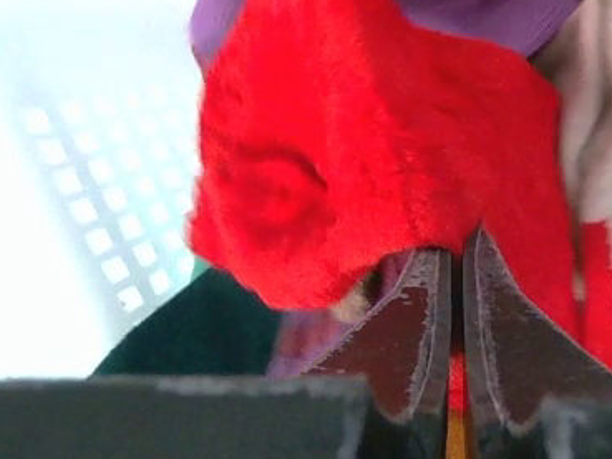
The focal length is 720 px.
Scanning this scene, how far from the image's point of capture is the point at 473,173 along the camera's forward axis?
0.446 feet

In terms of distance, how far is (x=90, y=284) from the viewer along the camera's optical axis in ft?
0.765

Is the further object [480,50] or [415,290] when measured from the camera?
[480,50]

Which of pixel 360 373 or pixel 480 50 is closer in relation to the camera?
pixel 360 373

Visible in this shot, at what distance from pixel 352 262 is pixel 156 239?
13.0cm

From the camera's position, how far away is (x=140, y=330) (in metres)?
0.232

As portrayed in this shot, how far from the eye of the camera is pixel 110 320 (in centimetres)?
23.3

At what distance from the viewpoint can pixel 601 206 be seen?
0.167 meters

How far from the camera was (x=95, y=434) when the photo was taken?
1.41 inches

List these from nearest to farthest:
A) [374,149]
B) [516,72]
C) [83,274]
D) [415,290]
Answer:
1. [415,290]
2. [374,149]
3. [516,72]
4. [83,274]

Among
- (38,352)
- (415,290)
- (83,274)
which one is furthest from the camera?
(38,352)

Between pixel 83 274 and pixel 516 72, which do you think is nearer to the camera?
pixel 516 72

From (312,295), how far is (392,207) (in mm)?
32

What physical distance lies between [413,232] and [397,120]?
0.86 inches

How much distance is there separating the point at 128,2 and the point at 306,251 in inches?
5.64

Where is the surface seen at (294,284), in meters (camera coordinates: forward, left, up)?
(0.155, 0.002, -0.011)

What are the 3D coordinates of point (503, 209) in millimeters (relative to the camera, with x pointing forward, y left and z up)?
(139, -39, 4)

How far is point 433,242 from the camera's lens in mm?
126

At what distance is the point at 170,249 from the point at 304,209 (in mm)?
112

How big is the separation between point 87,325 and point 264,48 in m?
0.112

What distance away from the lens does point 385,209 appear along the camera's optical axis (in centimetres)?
13.1

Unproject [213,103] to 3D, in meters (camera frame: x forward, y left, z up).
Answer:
(0.169, 0.020, 0.029)

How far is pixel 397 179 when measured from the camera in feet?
0.426
